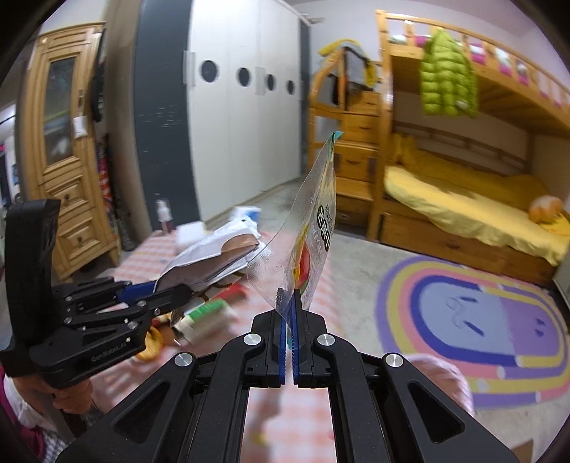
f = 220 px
<question>Measure the spot at pixel (187, 176) to the spot at pixel (176, 194), straight line. In feet, please. Answer in JSON.</question>
<answer>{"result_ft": 0.4}</answer>
<question>Is the gap between the camera and the spot at pixel (378, 197) smaller than 2 feet? Answer in JSON.</question>
<answer>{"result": false}</answer>
<question>how far away is the spot at pixel (355, 178) from the camera in this shot
In feet, please. Answer in JSON.</question>
<answer>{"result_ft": 5.0}</answer>
<question>In this picture, how far from the camera is the spot at pixel (227, 88) in feet? Answer in JSON.</question>
<answer>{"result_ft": 4.1}</answer>
<question>How far is the spot at pixel (438, 142) from where the picture was taken in feet? Answer in JSON.</question>
<answer>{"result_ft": 6.0}</answer>
<question>How far back from the lens is the spot at pixel (429, 372) in feet? Answer in JSON.</question>
<answer>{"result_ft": 1.1}</answer>
<question>How far does the spot at pixel (187, 176) lie from the point of view of this shot in feet? Answer in JSON.</question>
<answer>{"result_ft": 4.0}</answer>
